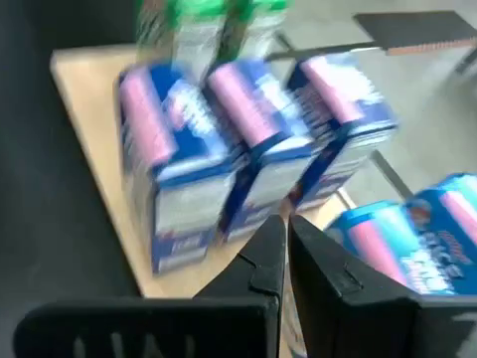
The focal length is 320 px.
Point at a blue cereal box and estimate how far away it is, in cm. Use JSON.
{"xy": [348, 114], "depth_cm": 20.1}
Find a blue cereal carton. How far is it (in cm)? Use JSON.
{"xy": [178, 159], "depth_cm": 14.0}
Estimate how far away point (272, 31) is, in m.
0.289
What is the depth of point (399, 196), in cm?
155.4
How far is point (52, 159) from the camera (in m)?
0.305
